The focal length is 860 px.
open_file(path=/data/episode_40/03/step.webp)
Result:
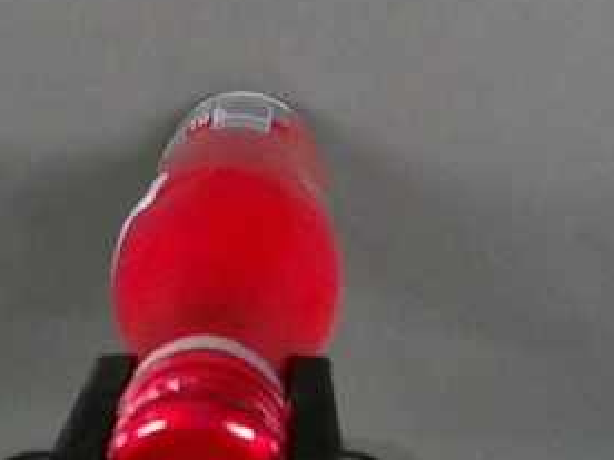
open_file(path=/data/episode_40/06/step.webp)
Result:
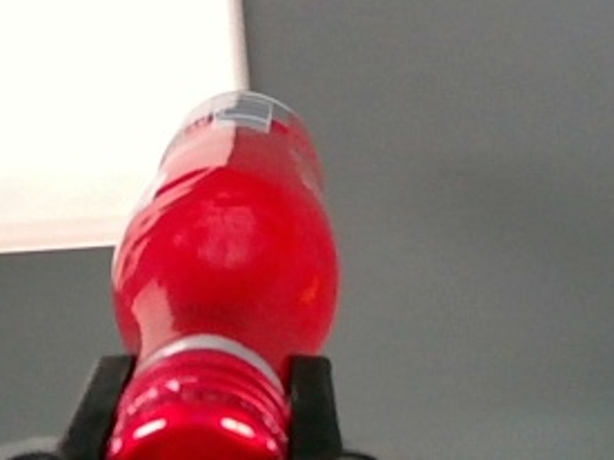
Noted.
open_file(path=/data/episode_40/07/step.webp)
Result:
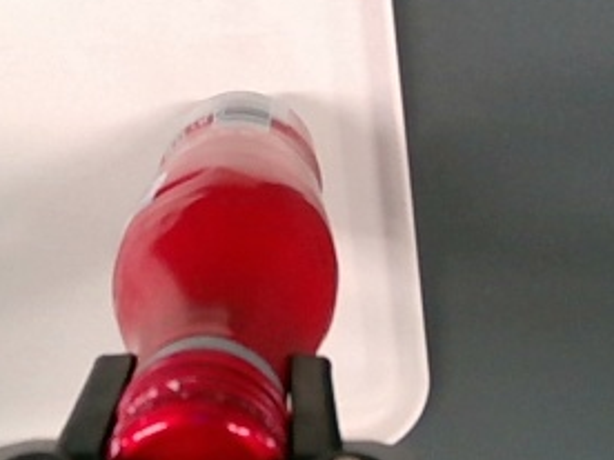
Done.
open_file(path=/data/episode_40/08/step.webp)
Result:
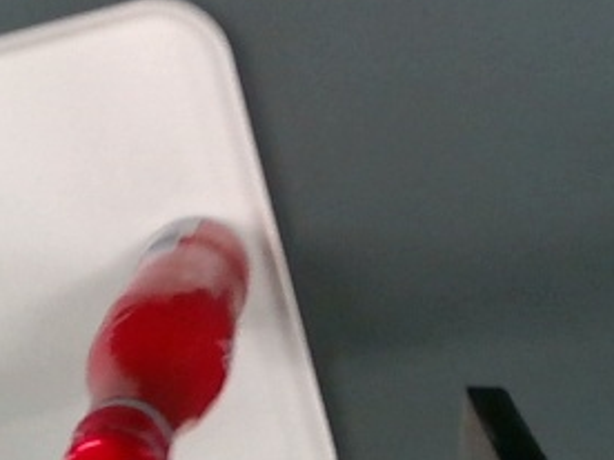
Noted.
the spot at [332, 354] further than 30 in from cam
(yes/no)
No.
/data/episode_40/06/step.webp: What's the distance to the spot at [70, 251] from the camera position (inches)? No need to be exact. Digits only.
21
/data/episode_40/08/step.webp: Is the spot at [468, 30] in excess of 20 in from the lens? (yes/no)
No.
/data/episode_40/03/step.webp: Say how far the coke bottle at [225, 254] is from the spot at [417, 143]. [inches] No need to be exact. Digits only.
5
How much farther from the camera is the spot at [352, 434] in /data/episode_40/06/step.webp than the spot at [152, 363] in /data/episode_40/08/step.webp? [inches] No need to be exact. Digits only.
12
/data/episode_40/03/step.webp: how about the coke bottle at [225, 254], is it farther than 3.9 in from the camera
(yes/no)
Yes.
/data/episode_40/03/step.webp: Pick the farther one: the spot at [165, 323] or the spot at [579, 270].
spot at [579, 270]
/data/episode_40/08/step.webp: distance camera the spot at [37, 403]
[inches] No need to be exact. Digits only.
15
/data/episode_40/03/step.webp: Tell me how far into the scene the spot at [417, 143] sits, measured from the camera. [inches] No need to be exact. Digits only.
11
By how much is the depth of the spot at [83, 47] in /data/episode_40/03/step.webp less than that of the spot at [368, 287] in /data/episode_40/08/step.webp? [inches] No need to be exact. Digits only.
4
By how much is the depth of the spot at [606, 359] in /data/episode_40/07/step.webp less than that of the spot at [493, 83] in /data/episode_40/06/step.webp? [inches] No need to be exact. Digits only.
7
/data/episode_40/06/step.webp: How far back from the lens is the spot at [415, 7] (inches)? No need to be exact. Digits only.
19
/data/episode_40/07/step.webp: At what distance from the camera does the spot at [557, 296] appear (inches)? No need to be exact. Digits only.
13
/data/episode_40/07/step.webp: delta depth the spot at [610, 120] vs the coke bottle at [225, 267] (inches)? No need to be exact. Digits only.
5
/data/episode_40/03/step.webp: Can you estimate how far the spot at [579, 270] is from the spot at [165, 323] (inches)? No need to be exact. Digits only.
7
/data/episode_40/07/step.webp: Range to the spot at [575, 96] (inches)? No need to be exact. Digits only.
12
